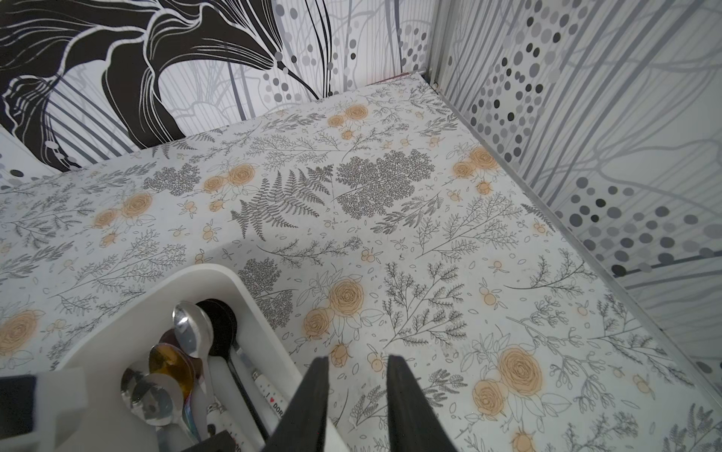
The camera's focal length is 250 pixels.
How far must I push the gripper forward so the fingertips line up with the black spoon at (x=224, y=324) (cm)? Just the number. 12.6
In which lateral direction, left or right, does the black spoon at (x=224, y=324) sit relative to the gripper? left
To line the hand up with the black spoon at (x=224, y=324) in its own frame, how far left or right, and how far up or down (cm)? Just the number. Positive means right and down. -13.9, 11.2
